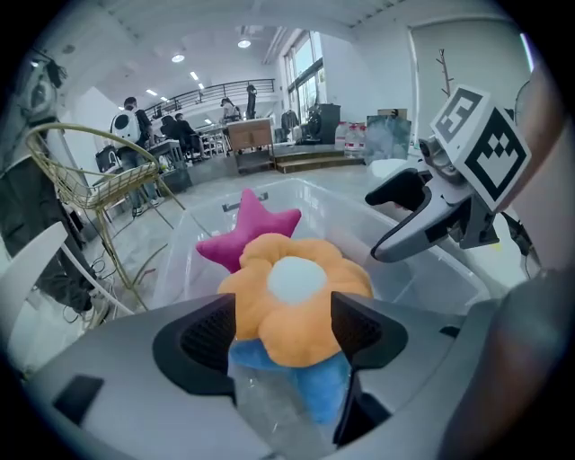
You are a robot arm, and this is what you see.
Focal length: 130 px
Input: Let me know the depth of the flower pillow at pixel <292, 296>. (in cm)
Output: About 23.2 cm from the camera.
Input: Who is nearer to the camera, the point at <385, 154> or the point at <327, 198>?
Output: Closer: the point at <327, 198>
Input: In terms of distance to the camera, which is greater: the point at <375, 133> or the point at <257, 281>?
Output: the point at <375, 133>
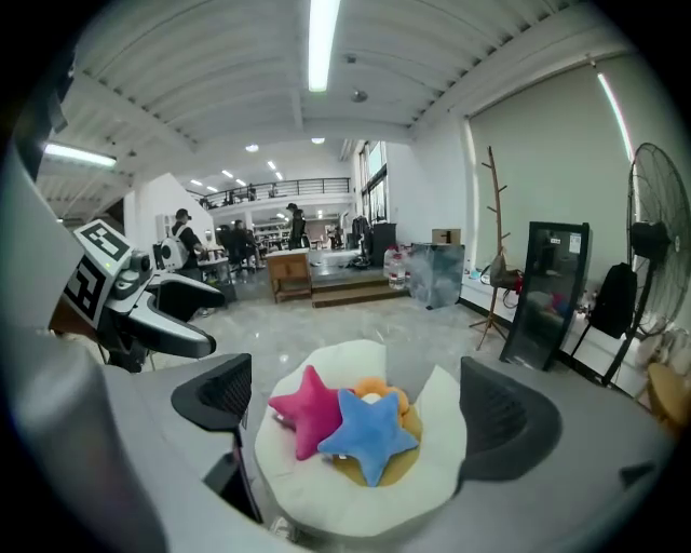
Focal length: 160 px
Input: Let me know the depth of the point at <341, 332>. (in cm)
Output: About 166.0 cm from the camera.
Input: Who is nearer to the camera, the point at <419, 166> or the pink star at pixel <306, 408>?
Output: Closer: the pink star at pixel <306, 408>
Input: In terms of distance to the camera, which is greater: the point at <441, 309> or the point at <381, 178>?
Output: the point at <381, 178>
